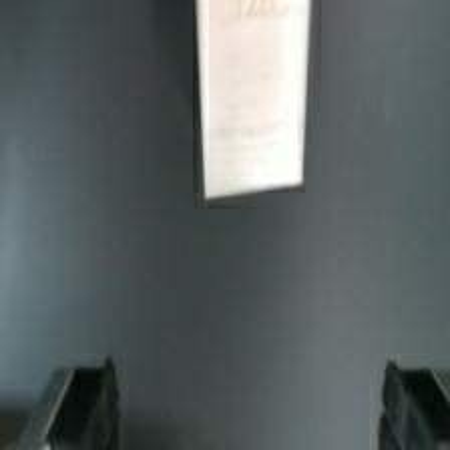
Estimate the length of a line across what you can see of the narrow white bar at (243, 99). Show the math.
Physical size ≈ 3.1 cm
Edge pixels: (201, 99), (306, 99)
Size in pixels = 306 − 201 = 105 px
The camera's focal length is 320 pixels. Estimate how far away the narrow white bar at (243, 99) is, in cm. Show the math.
Depth = focal length × physical size ÷ size in pixels = 320 × 3.1 ÷ 105 = 9.4 cm
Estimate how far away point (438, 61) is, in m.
0.126
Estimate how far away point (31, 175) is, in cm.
12.2
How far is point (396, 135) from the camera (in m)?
0.132
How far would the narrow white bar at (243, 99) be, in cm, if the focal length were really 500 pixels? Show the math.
Depth = focal length × physical size ÷ size in pixels = 500 × 3.1 ÷ 105 = 14.8 cm
